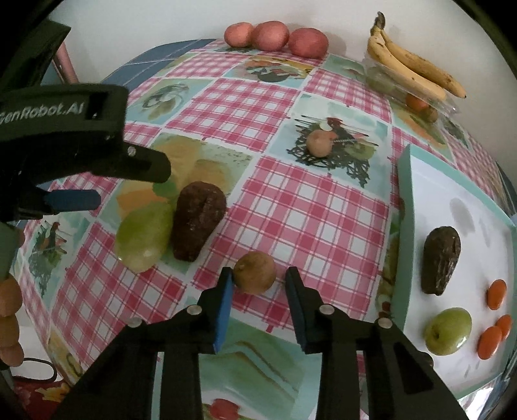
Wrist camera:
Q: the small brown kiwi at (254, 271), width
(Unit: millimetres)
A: 26
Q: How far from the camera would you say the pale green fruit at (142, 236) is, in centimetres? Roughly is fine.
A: 11
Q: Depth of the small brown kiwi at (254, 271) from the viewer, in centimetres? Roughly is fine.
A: 11
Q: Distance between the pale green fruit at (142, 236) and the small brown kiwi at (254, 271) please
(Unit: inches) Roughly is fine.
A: 3
